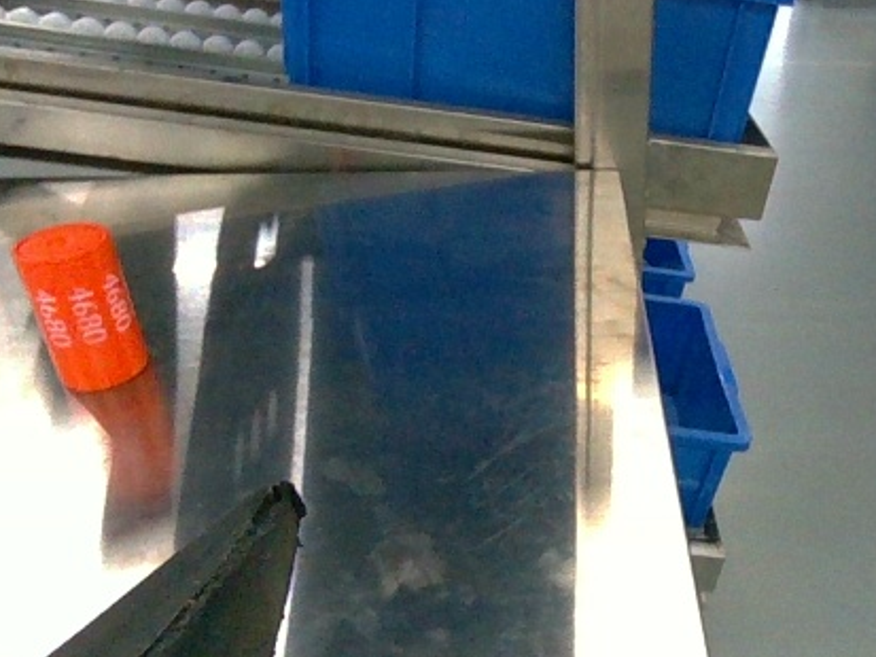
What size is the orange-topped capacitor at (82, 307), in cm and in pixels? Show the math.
Actual size ~ 9.1 cm
Endpoints: (55, 225), (109, 386)
Apparent size = sqrt((109 - 55)**2 + (386 - 225)**2) = 170 px
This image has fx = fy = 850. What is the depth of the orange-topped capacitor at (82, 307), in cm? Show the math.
Depth = focal length * actual size / apparent size = 850 * 9.1 / 170 = 45.5 cm
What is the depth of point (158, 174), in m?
0.753
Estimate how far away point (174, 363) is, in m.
0.492
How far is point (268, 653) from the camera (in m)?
0.096
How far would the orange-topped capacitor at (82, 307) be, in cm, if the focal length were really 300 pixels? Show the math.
Depth = focal length * actual size / apparent size = 300 * 9.1 / 170 = 16.1 cm
